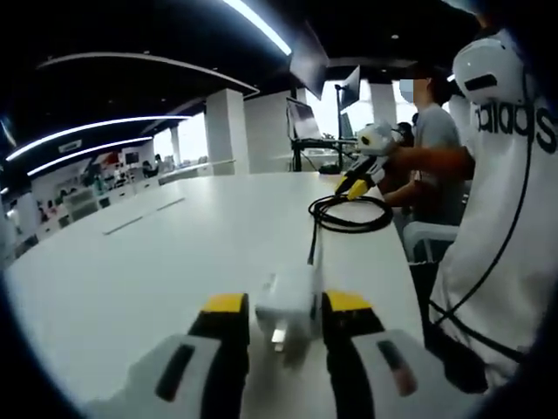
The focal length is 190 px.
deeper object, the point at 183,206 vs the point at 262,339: the point at 183,206
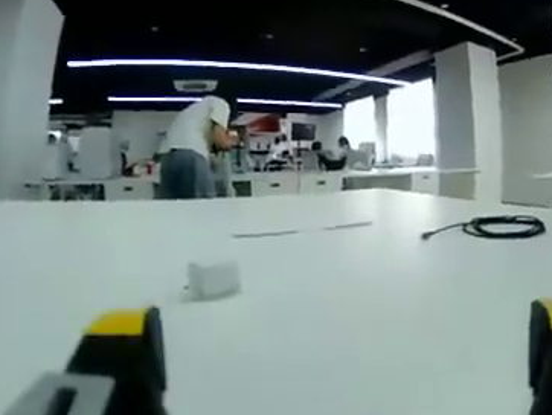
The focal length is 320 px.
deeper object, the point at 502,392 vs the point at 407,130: the point at 407,130
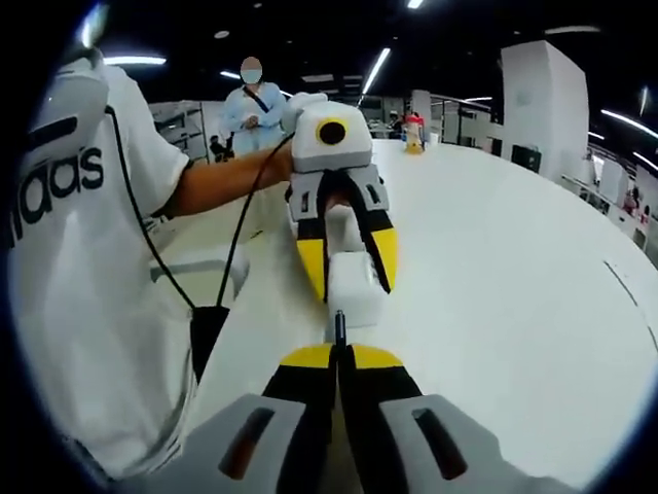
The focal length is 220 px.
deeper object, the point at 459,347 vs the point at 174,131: the point at 174,131
